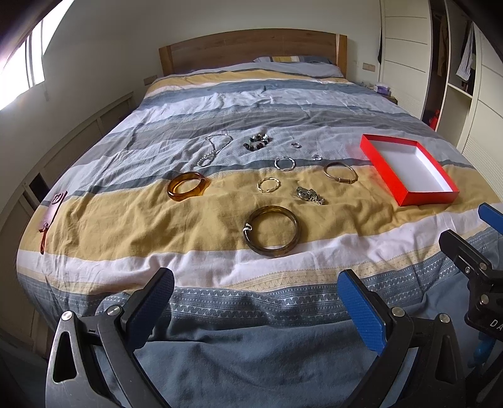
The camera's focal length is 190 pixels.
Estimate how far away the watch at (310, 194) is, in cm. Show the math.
Actual size: about 4.9 cm
Opposite edges: (296, 191), (325, 199)
Apparent size = sqrt((325 - 296)^2 + (199 - 191)^2) = 30 px
Distance from the camera = focal length * actual size / apparent size = 190 * 4.9 / 30 = 31.0 cm
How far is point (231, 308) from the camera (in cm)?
18.3
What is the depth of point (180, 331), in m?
0.169
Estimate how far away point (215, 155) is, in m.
0.413
